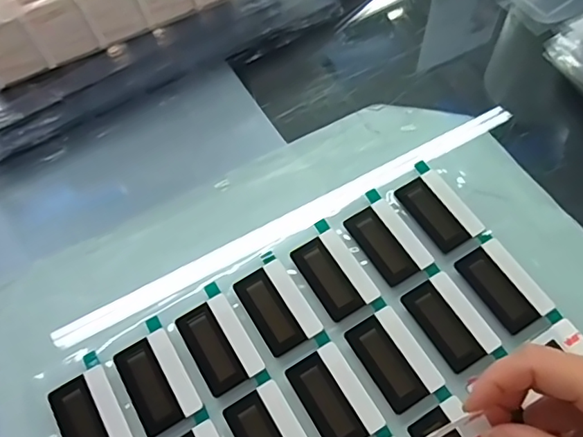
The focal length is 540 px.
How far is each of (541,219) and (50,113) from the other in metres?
0.339

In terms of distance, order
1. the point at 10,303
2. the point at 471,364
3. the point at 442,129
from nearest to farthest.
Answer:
the point at 471,364 → the point at 10,303 → the point at 442,129

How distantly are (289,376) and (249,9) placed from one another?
10.60 inches

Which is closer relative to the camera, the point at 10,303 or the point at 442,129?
the point at 10,303

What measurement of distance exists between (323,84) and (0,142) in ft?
0.766

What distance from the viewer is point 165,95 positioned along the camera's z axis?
0.406m

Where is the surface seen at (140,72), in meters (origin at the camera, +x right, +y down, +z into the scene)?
(-0.111, -0.108, 0.397)

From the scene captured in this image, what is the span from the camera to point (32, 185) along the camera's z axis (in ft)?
1.243

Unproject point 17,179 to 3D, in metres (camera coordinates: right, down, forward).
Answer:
(-0.195, -0.028, 0.383)

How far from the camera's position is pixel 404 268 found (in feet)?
1.093

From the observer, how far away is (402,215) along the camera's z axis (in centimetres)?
35.0

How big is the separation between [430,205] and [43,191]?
0.875 ft

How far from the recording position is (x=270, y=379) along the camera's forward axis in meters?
0.308

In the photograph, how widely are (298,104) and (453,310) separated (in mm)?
188

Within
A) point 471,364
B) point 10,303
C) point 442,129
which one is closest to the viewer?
point 471,364

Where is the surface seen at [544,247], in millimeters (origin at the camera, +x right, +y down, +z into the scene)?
(164, 19, 346)

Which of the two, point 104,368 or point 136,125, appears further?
point 136,125

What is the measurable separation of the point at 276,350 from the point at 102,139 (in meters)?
0.203

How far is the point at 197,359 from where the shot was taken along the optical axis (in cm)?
31.5

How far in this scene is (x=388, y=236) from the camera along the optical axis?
1.126 feet

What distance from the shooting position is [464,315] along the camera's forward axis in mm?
318

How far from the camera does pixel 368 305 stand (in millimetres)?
324

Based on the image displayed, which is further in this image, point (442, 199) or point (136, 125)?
point (136, 125)
